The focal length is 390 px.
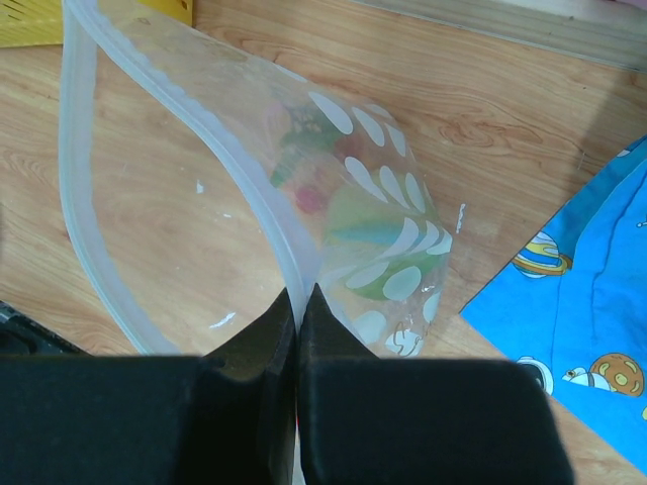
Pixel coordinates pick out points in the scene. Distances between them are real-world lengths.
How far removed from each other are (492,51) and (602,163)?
0.127 metres

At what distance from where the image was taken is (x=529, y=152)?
323 mm

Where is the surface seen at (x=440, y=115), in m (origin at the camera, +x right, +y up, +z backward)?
(0.104, 0.108, -0.339)

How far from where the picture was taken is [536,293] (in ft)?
1.064

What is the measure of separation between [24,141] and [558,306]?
581 millimetres

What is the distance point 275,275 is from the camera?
38.4cm

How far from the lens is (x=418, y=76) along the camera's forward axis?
34.2cm

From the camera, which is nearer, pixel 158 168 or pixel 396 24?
pixel 396 24

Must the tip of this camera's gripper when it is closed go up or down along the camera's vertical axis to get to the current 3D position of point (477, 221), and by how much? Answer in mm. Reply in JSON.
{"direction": "up", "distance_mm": 35}

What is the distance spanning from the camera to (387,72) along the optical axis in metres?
0.348

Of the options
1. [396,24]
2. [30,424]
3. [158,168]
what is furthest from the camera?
[158,168]

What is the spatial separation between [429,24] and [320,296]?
0.308 metres

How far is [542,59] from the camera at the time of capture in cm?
31.7

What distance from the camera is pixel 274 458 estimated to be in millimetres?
67

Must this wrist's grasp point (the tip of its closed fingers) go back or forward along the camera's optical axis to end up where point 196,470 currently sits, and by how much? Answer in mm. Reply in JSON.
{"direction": "back", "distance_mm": 115}

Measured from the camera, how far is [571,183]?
316 mm

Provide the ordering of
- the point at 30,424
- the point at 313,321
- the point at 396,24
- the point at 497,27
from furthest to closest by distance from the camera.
the point at 396,24
the point at 497,27
the point at 313,321
the point at 30,424

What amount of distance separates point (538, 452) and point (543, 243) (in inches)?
13.27

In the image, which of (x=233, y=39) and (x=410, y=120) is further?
(x=233, y=39)

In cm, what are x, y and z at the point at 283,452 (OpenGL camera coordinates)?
(-0.7, -4.0, -7.4)

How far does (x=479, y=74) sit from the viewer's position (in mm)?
329

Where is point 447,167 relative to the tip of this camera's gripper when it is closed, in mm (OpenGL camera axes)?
(116, 83, -191)

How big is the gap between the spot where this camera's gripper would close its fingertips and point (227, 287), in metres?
0.263

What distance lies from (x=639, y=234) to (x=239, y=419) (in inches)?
12.74

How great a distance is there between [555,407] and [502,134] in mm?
233

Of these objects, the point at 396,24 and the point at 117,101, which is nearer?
the point at 396,24

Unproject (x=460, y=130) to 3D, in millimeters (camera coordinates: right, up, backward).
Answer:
(120, 93, -335)
